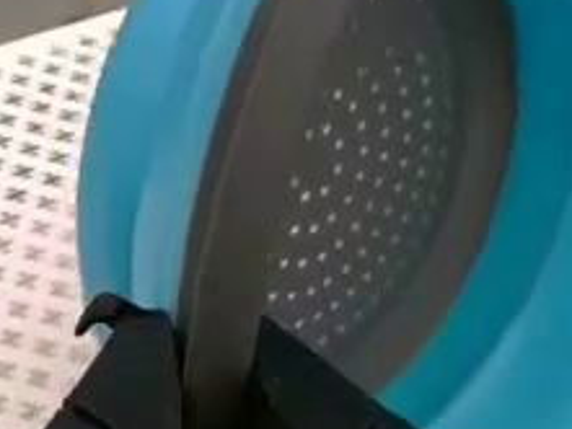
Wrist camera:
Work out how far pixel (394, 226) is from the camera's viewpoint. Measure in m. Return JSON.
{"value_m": 0.196}
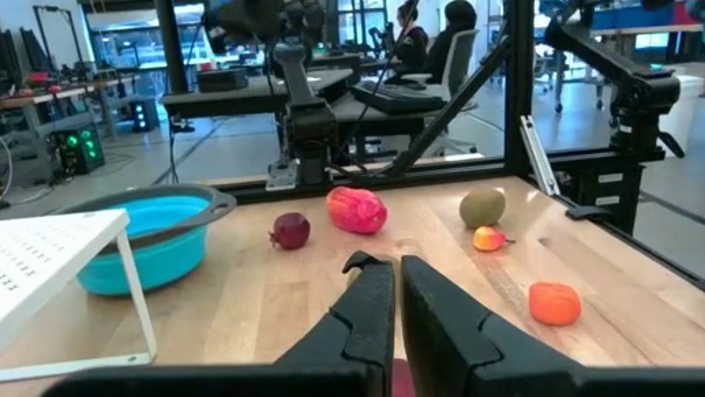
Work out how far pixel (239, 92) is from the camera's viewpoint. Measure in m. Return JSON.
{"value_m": 1.196}
